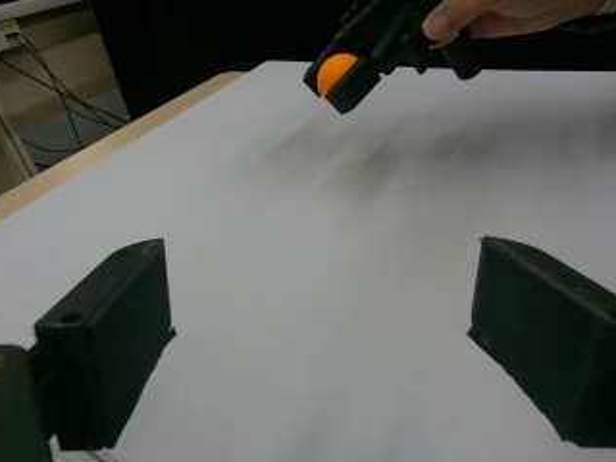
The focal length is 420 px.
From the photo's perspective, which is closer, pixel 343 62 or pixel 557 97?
pixel 343 62

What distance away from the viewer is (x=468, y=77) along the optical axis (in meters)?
0.376

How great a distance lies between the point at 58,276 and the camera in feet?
1.009

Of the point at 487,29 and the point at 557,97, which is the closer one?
the point at 487,29

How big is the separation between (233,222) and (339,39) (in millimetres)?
181

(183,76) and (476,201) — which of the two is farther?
(183,76)

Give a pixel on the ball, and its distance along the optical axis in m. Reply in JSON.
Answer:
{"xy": [337, 72], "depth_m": 0.328}

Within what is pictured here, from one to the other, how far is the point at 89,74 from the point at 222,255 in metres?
1.654

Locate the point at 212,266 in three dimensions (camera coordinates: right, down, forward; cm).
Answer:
(-7.0, 2.6, 30.4)

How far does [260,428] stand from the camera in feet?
0.673

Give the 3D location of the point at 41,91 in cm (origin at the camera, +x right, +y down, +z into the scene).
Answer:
(-99.3, -51.9, 149.9)

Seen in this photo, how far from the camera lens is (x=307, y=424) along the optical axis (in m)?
0.205

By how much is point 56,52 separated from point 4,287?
61.54 inches

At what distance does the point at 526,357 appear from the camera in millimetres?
85

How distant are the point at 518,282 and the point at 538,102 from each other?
1.583 feet

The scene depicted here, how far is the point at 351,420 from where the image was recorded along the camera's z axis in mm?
206

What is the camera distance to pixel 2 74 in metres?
1.392

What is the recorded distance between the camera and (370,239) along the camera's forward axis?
1.034 ft
